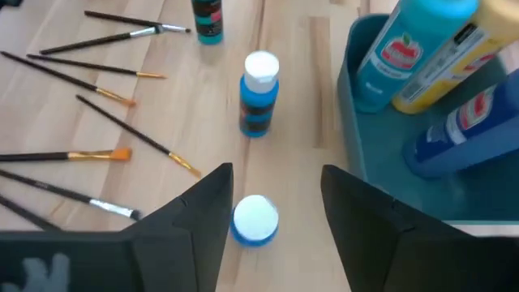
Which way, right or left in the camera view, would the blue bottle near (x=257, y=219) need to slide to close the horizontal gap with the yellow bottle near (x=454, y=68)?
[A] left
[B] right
B
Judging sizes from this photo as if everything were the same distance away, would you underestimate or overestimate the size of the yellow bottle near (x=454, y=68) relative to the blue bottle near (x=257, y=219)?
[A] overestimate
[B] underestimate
B
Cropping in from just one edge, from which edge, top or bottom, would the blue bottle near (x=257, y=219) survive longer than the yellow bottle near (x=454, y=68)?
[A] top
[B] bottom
A
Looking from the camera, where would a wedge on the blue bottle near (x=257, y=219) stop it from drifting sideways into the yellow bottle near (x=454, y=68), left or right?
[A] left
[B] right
B
